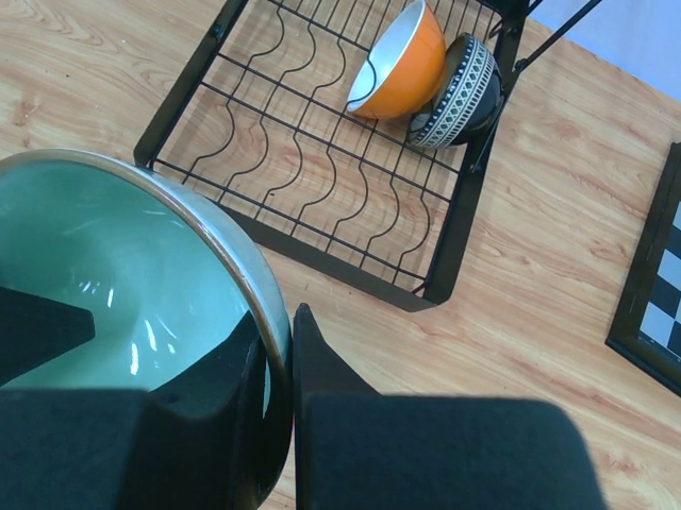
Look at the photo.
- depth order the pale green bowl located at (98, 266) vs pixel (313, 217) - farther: Pixel (313, 217)
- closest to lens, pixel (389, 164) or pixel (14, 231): Pixel (14, 231)
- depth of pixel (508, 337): 49 cm
